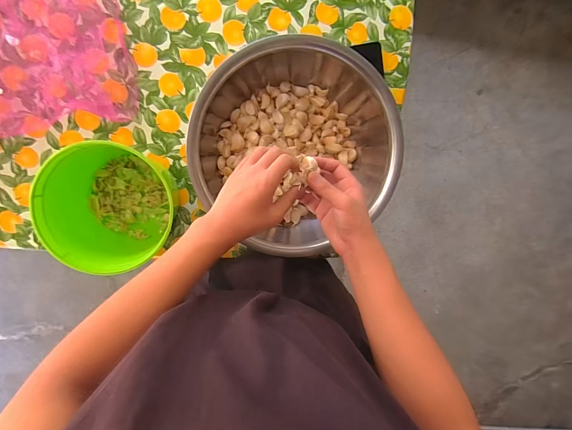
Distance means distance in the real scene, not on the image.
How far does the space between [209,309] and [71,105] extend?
0.507m

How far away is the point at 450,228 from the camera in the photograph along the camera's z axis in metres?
1.503

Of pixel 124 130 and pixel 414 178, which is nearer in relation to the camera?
pixel 124 130

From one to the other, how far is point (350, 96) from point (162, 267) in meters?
0.487

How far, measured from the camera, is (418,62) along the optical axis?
4.383ft

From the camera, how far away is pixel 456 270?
1544 mm

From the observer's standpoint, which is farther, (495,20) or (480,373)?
(480,373)

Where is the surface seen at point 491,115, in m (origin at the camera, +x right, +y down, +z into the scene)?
(0.909, -0.444, 1.425)

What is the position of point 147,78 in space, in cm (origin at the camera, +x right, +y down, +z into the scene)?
(-27.7, -27.1, 59.5)

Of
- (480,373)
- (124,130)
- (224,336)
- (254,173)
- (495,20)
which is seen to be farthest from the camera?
(480,373)

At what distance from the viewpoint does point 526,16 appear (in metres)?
1.425

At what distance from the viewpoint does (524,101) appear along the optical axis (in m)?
1.433

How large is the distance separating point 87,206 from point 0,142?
208 mm

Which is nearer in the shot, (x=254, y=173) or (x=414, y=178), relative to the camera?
(x=254, y=173)

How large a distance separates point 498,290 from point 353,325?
1470 millimetres

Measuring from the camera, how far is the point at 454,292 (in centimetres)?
155.5

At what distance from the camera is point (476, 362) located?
1.609m

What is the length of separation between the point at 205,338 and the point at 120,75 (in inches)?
21.17

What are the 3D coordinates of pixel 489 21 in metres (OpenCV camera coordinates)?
(0.884, -0.848, 1.380)

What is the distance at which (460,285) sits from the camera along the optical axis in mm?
1549

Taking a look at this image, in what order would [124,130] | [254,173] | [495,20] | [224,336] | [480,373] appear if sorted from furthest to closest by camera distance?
[480,373], [495,20], [124,130], [254,173], [224,336]

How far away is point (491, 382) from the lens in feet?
5.318

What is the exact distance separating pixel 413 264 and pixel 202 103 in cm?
133.1
